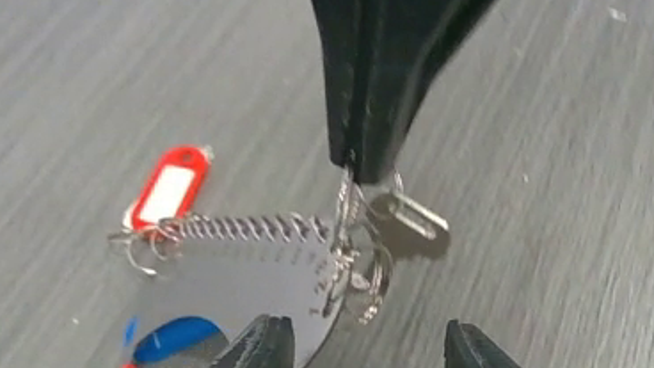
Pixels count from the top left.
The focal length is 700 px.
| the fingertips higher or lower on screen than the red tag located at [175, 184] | Lower |
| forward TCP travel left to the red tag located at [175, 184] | 5.4 in |
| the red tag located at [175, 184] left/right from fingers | Left by 3.4 in |
